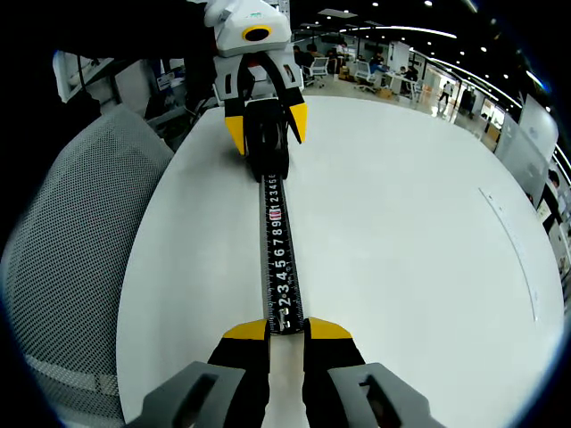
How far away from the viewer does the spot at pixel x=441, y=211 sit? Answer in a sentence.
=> Relative to the camera, the spot at pixel x=441, y=211 sits at a depth of 0.190 m.
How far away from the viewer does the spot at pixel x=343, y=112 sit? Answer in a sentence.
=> Relative to the camera, the spot at pixel x=343, y=112 sits at a depth of 0.374 m.
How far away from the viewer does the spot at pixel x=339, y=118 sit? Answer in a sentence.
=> Relative to the camera, the spot at pixel x=339, y=118 sits at a depth of 0.349 m.
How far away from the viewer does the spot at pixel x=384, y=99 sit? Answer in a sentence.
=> Relative to the camera, the spot at pixel x=384, y=99 sits at a depth of 2.852 m.
